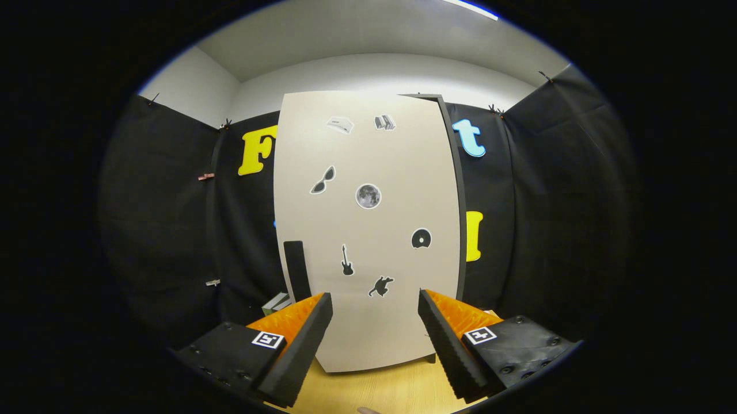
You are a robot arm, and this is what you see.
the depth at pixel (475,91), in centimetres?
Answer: About 97.1 cm.
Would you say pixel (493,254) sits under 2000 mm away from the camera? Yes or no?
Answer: Yes.
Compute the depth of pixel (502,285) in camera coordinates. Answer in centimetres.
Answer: That's 96.7 cm.
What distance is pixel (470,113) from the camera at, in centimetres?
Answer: Somewhere near 95.6 cm.
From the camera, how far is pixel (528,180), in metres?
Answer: Its depth is about 0.834 m.
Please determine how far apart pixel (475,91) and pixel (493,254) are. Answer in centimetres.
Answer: Around 136.1 cm, point to point.
